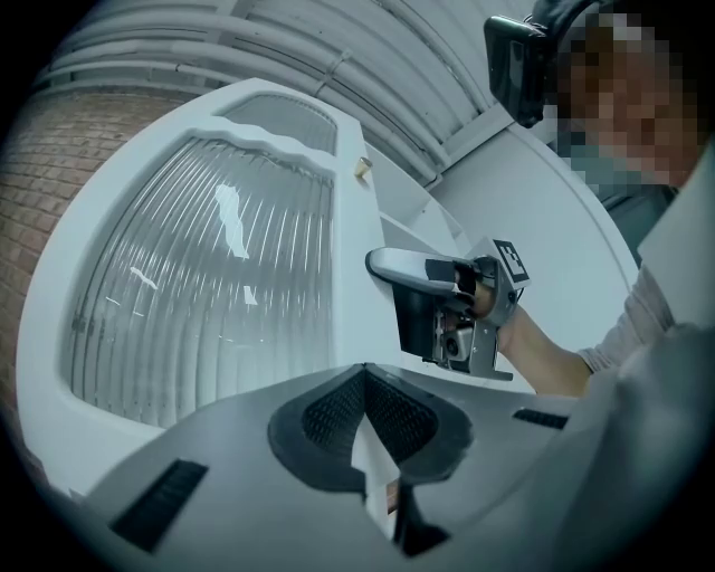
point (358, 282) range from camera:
14.3 centimetres
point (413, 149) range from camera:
88.5 centimetres
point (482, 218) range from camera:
91.3 centimetres
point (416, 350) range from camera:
18.0 centimetres
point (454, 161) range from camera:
106.5 centimetres
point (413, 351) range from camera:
18.1 centimetres
